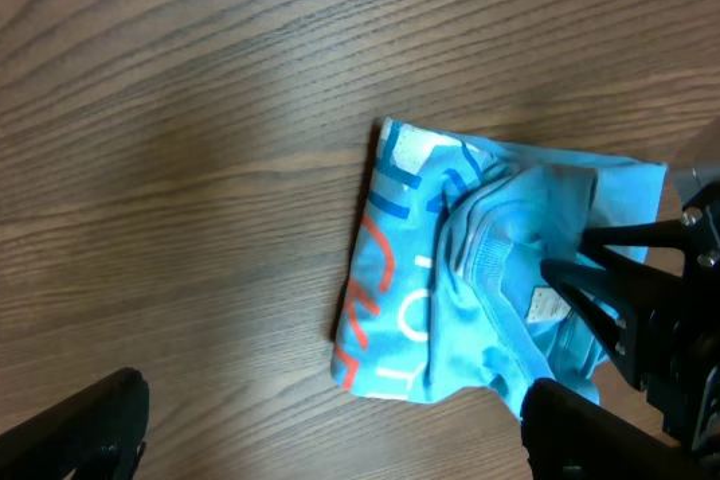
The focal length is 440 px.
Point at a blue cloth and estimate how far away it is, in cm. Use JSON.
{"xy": [485, 205], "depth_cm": 27.7}
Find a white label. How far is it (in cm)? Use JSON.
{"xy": [550, 309], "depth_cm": 31.1}
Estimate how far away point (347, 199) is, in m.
0.30
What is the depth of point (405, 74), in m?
0.29
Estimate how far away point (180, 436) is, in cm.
34.2
